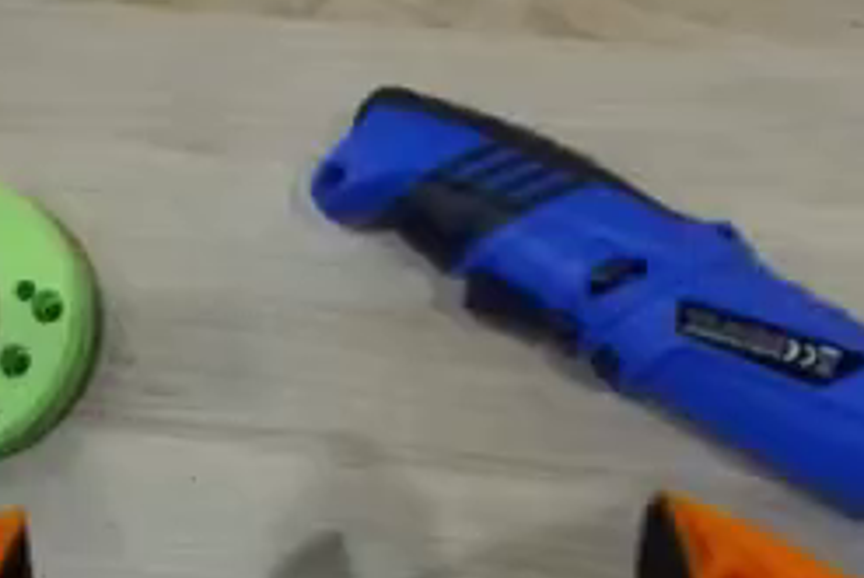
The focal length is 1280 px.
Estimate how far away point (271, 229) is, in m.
0.399
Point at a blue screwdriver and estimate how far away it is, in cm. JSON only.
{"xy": [669, 303], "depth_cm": 34.2}
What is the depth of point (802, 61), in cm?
38.4
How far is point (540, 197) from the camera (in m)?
0.351
